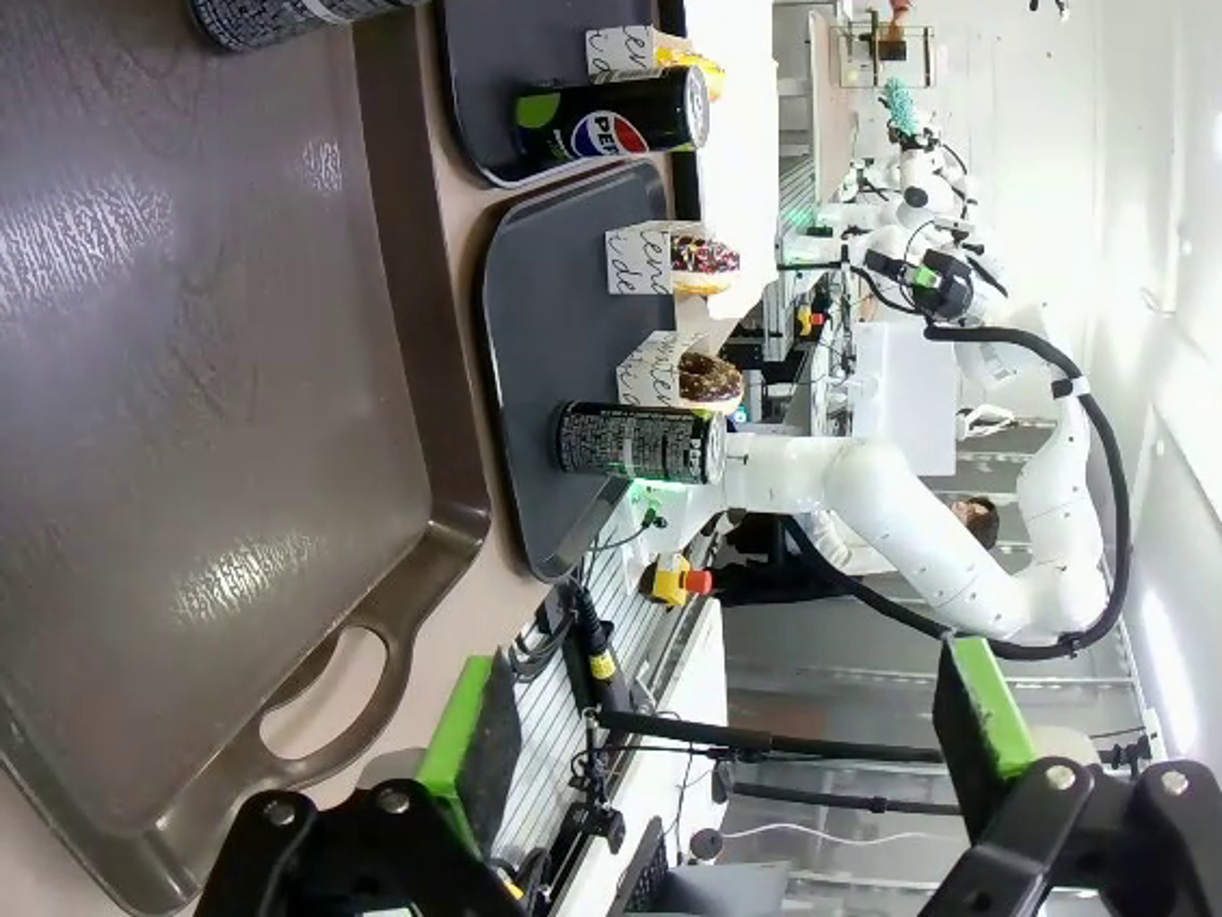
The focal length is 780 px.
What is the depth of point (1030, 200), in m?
3.43
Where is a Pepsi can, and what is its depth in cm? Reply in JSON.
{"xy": [632, 111], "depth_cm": 41.8}
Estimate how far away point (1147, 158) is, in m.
2.78
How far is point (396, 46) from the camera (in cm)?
29.9
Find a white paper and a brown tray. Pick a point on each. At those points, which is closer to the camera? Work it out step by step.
White paper: pixel (636, 247), depth ≈ 62.5 cm
Brown tray: pixel (243, 479), depth ≈ 26.3 cm
Comparison: 26.3 < 62.5
Answer: brown tray
